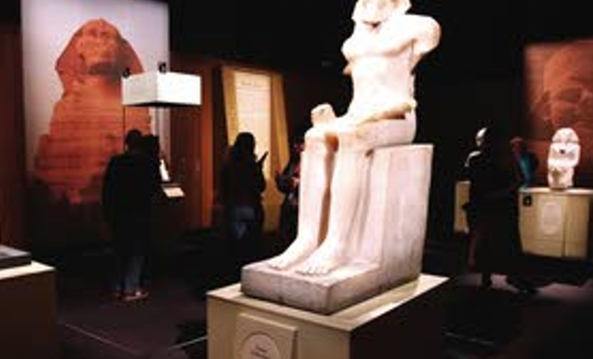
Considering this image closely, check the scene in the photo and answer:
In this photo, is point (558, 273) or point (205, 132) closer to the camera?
point (558, 273)

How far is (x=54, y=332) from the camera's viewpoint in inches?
100

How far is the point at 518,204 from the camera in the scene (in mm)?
5003

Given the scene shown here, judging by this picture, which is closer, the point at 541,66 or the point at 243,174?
the point at 243,174

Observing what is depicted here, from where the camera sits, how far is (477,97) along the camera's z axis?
7688mm

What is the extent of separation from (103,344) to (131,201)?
4.07 feet

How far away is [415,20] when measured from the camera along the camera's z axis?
2603 mm

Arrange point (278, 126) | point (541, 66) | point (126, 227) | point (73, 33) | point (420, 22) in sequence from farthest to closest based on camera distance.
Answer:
1. point (278, 126)
2. point (541, 66)
3. point (73, 33)
4. point (126, 227)
5. point (420, 22)

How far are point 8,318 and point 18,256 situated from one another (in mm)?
329

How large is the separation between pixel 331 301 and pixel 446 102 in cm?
653

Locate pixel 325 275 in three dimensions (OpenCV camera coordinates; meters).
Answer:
(0.12, 0.41, 2.23)

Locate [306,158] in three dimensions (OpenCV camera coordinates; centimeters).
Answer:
(5, -11, 255)

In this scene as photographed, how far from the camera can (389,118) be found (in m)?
2.56

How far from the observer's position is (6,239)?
5404 millimetres

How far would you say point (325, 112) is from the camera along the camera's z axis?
2.76m

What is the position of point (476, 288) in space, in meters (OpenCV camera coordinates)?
(1.72, 1.04, 5.09)

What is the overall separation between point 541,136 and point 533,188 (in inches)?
35.3

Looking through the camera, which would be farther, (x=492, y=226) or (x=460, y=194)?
(x=460, y=194)

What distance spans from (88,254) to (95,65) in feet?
7.20

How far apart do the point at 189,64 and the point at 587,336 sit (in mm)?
5372

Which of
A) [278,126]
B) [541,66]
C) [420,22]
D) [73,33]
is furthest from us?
[278,126]

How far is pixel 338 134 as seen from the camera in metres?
2.45

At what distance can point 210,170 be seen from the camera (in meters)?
7.38
